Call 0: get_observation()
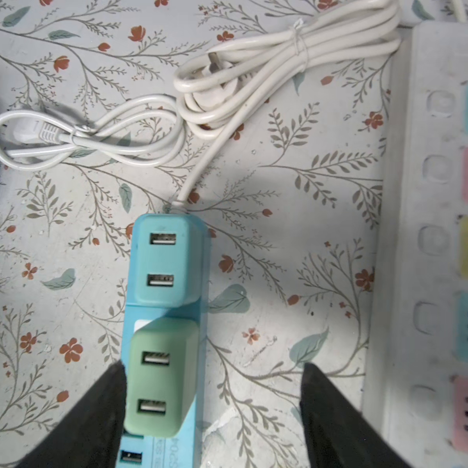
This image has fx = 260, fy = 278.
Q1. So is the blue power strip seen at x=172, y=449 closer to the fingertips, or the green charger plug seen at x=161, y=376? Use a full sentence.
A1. Between the blue power strip seen at x=172, y=449 and the green charger plug seen at x=161, y=376, the closer to the fingers is the green charger plug.

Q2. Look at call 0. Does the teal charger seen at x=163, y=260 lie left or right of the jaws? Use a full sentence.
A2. In the photo, the teal charger seen at x=163, y=260 is found to the left of the gripper.

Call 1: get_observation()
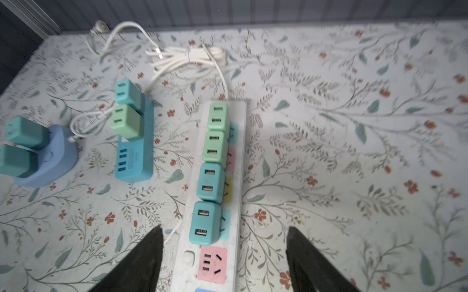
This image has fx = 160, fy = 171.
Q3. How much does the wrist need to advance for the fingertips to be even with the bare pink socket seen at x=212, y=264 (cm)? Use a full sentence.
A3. Measured along the approach axis, the fingertips are short of the bare pink socket seen at x=212, y=264 by 5.5 centimeters.

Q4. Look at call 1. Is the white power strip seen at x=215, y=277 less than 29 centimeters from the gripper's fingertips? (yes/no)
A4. Yes

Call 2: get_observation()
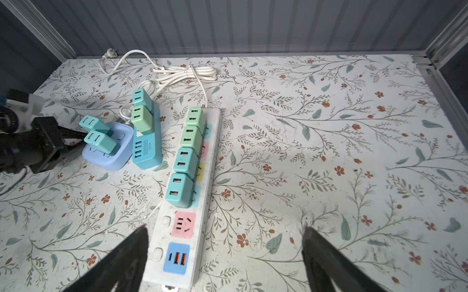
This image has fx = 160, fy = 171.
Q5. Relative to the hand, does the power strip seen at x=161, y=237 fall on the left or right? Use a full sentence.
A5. Compared with the jaws, the power strip seen at x=161, y=237 is off to the left.

